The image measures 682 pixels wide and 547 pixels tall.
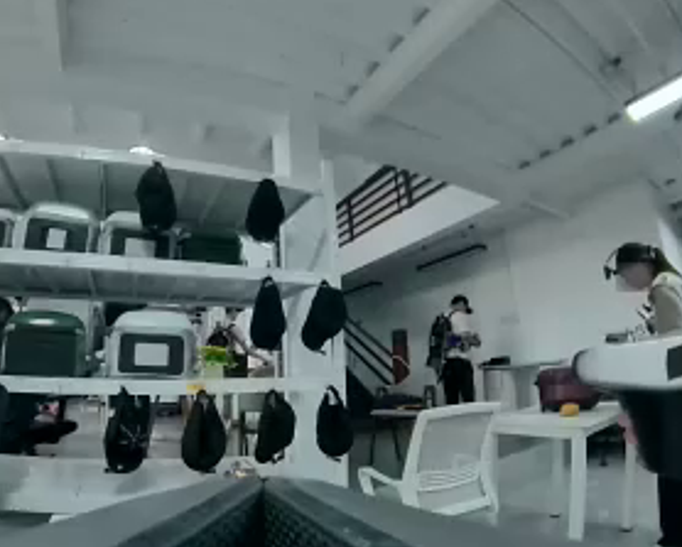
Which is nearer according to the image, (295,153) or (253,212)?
(253,212)

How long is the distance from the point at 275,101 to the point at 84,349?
6.275 feet

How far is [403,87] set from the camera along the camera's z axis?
7.456 feet

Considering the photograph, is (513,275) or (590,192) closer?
(590,192)

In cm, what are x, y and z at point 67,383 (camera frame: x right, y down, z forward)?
(-81.9, 33.5, 89.4)

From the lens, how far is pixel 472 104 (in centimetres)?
267.3

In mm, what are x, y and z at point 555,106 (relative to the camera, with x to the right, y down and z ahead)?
(1695, -1283, 2716)

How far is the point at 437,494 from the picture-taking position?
1.434 m

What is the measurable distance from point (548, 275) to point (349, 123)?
3.098 metres

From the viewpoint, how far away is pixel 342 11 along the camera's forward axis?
185.6 cm

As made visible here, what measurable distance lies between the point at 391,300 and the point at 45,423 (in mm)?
5206

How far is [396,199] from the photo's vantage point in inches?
202.90

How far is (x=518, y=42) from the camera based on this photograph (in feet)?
6.917

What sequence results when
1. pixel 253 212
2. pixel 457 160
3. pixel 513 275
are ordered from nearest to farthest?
pixel 253 212 → pixel 457 160 → pixel 513 275

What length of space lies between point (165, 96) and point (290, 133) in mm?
785

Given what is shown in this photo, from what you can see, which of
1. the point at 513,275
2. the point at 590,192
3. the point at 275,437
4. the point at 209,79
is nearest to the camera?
the point at 275,437

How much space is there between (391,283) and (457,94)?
3.882m

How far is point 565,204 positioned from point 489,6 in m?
3.133

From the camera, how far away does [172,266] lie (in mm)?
1184

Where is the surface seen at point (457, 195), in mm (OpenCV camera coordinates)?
(1397, -933, 4480)

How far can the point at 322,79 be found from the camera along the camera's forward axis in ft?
7.690

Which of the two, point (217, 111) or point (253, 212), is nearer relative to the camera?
point (253, 212)

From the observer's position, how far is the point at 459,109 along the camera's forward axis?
2722mm
